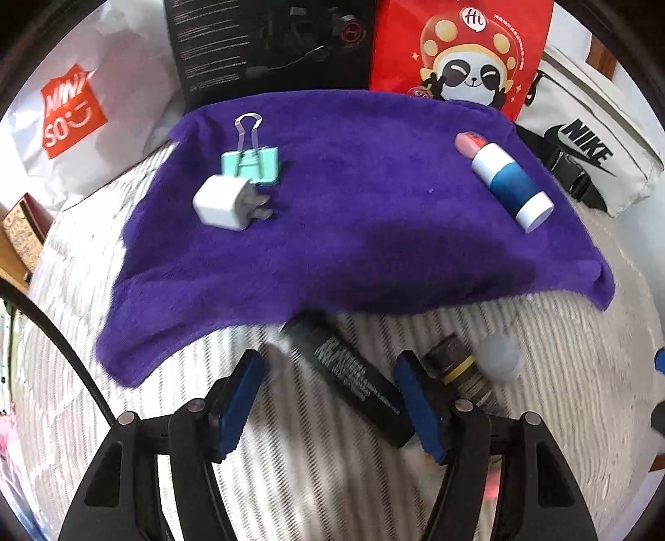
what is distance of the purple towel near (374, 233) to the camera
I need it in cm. about 15.1 centimeters
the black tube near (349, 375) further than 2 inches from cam yep
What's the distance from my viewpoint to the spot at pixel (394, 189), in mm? about 170 millimeters
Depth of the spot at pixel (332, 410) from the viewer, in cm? about 11.2 centimeters
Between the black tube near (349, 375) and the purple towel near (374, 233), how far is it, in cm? about 8.5 centimeters
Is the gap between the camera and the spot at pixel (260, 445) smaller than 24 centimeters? yep
